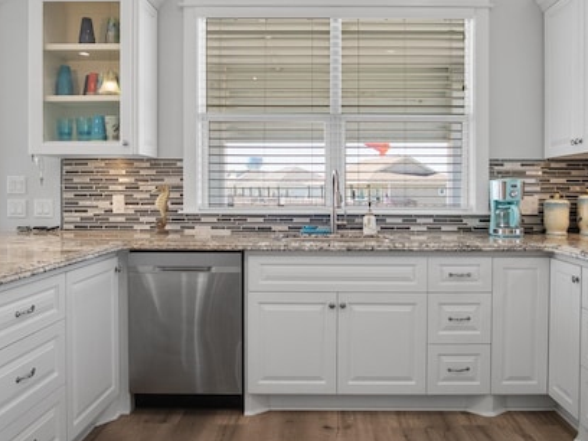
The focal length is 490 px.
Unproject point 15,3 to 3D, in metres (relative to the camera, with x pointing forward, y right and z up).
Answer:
(3.11, -1.74, 1.36)

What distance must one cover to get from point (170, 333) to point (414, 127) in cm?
188

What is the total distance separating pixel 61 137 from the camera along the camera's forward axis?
9.58 ft

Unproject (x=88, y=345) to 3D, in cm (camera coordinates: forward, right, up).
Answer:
(226, -90, -54)

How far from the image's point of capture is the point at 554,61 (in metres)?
2.84

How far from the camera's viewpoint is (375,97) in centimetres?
307

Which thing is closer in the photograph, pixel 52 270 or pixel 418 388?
pixel 52 270

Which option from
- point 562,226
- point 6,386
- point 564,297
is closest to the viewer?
point 6,386

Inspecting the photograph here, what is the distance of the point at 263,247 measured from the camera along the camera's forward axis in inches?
98.5

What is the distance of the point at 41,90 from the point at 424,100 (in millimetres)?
2269

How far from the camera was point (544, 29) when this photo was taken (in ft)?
9.73

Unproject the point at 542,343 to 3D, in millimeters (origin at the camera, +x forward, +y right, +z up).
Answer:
(2500, 1266, -623)

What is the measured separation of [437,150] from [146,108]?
5.92ft

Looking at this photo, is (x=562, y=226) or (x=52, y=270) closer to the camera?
(x=52, y=270)

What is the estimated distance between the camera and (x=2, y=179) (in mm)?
3206

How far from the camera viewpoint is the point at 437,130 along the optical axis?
3.09m

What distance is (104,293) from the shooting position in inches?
94.6

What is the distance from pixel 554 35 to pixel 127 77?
252cm

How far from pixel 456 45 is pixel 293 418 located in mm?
2385

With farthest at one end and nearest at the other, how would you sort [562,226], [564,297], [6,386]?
[562,226] → [564,297] → [6,386]

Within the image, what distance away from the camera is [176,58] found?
3087 mm

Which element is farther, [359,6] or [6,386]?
[359,6]

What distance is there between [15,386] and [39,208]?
5.63 ft
